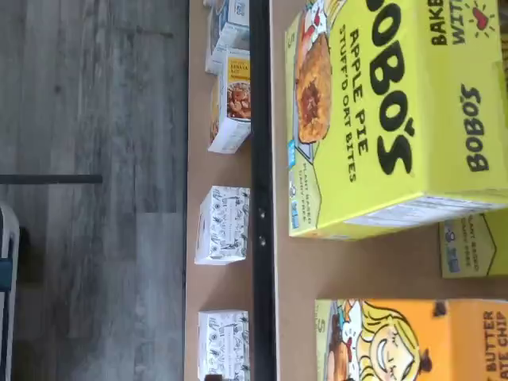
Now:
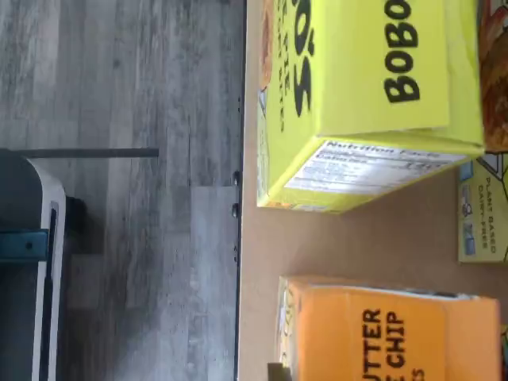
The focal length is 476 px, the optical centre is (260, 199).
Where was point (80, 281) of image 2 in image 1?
[18, 312]
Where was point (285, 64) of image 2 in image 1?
[359, 132]
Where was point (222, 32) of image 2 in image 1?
[166, 64]
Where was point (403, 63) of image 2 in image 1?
[477, 145]
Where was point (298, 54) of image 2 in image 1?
[387, 130]
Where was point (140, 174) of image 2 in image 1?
[83, 200]
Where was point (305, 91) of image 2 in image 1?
[400, 159]
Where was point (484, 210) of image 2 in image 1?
[467, 237]
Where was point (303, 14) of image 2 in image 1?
[396, 105]
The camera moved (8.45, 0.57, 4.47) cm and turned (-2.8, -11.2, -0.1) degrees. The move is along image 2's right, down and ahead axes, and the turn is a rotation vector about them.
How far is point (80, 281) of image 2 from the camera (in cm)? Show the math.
In image 1: (18, 312)
Lens distortion: small
With the camera's turn undone = (18, 312) rotated by (2.8, 11.2, 0.1) degrees = (127, 280)
Disparity in x = 127 − 80 = 47 px
Pixels from centre = 127 − 260 = -133 px
Depth = (focal length × move right − pixels from centre × move ahead) ÷ disparity = (476 × 8.45 − (-133) × 4.47) ÷ 47 = (4022.2 − (-594.51)) ÷ 47 = 4616.71 ÷ 47 = 98.2 cm
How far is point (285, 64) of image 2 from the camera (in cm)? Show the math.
In image 1: (359, 132)
Lens distortion: small
With the camera's turn undone = (359, 132) rotated by (2.8, 11.2, 0.1) degrees = (463, 103)
Disparity in x = 463 − 285 = 178 px
Pixels from centre = 463 − 260 = 203 px
Depth = (focal length × move right − pixels from centre × move ahead) ÷ disparity = (476 × 8.45 − 203 × 4.47) ÷ 178 = (4022.2 − 907.41) ÷ 178 = 3114.79 ÷ 178 = 17.5 cm
